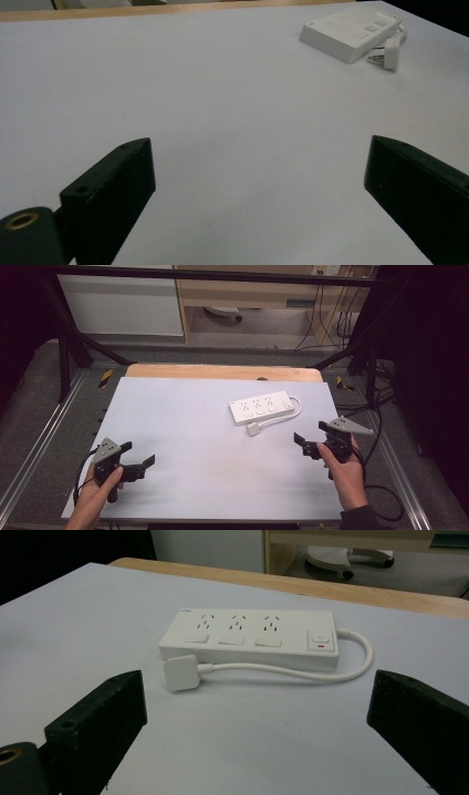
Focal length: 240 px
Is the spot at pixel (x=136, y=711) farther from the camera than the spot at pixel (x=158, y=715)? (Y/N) N
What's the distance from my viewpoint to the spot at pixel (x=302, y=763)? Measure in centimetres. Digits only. 20.0
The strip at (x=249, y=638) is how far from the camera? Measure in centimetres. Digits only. 28.8
